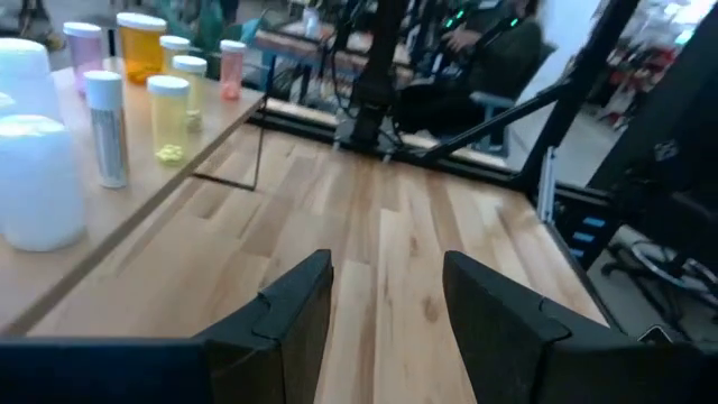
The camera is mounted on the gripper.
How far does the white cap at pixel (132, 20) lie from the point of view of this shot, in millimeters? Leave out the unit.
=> 375
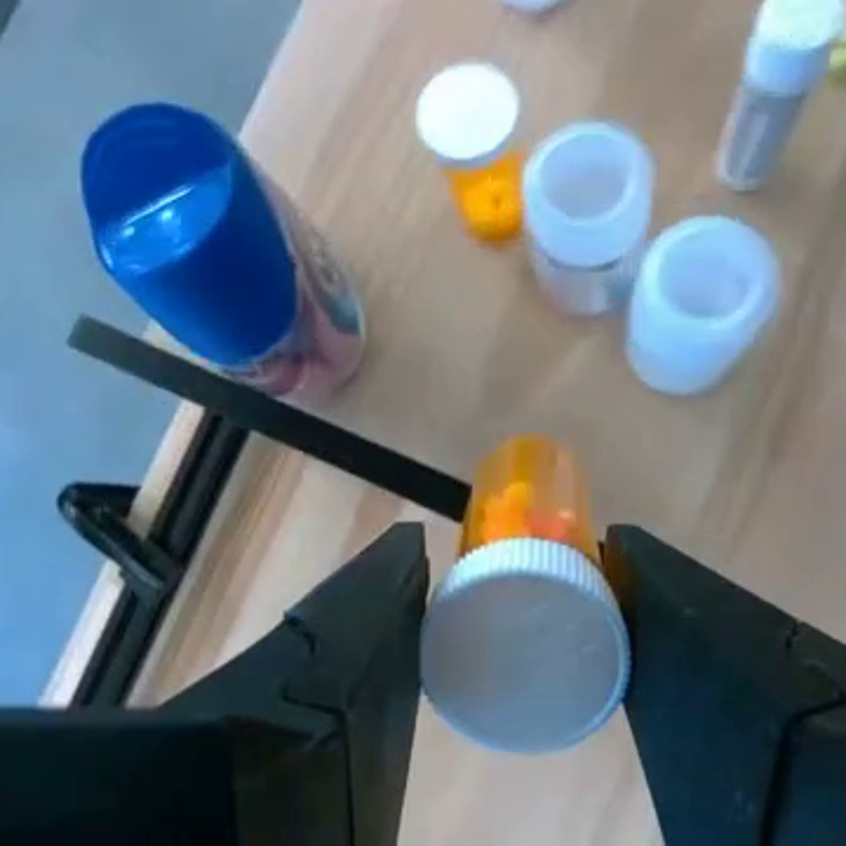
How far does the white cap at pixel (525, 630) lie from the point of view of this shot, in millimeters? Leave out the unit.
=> 86
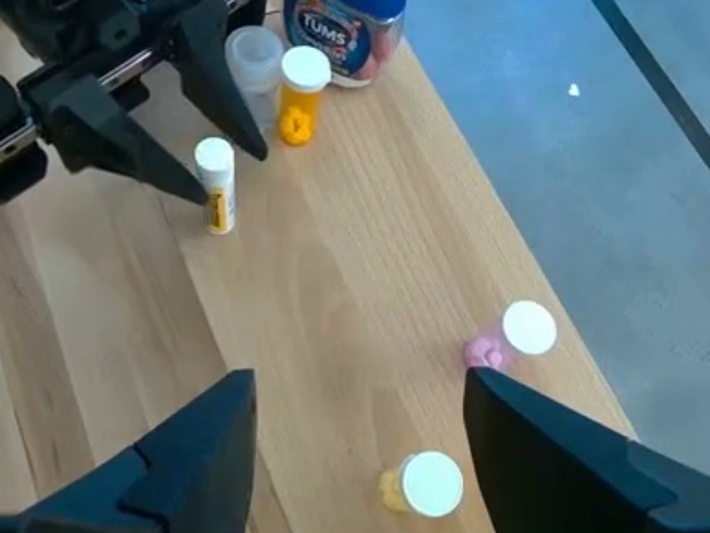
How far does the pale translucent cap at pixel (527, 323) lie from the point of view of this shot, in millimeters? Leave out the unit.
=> 279
